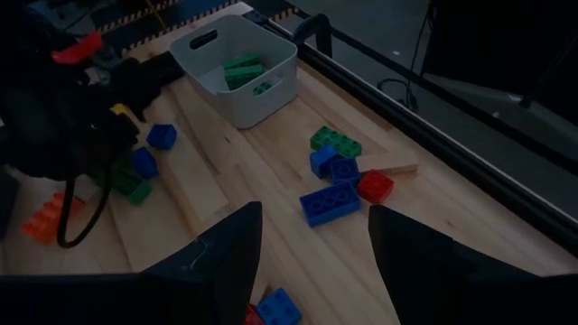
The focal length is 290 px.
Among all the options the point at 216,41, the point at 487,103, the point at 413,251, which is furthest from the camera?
the point at 487,103

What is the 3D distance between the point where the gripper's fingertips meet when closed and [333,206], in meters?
0.232

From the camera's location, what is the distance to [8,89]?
0.233 meters

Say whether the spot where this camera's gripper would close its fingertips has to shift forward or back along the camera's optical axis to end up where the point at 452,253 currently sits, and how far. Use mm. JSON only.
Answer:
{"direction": "back", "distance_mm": 41}

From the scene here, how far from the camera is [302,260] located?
32.4cm

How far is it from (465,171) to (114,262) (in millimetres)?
441

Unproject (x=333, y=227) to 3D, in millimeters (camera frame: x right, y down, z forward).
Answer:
(50, 74, 343)

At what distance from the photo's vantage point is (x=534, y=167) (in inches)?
50.82

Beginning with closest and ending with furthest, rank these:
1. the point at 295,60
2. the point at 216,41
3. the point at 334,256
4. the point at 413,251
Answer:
the point at 413,251
the point at 334,256
the point at 295,60
the point at 216,41

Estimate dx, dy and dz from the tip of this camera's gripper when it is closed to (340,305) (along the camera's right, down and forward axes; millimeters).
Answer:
(38, 123, 183)

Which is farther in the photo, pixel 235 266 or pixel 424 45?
pixel 424 45

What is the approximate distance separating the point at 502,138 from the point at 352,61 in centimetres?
97.9

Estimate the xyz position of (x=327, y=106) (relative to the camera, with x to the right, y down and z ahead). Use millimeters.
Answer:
(58, -92, 466)

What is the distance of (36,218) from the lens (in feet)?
1.233

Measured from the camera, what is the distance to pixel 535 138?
1.382 meters

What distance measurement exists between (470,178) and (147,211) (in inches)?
16.23

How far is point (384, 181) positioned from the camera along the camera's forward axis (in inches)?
13.75

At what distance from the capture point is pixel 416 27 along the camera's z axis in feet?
6.739

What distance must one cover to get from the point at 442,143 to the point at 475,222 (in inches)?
4.25

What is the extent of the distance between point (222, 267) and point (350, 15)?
100.41 inches

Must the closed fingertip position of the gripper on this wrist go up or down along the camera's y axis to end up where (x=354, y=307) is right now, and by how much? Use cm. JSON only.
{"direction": "down", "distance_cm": 12.4}

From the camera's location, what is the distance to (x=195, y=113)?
0.494m

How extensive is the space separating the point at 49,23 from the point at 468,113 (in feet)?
5.628

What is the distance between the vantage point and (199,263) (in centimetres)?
6.2

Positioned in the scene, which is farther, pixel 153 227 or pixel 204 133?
pixel 204 133

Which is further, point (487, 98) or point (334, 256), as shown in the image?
point (487, 98)

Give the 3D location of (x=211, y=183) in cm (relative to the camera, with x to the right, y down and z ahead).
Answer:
(-10.9, 2.7, 40.1)
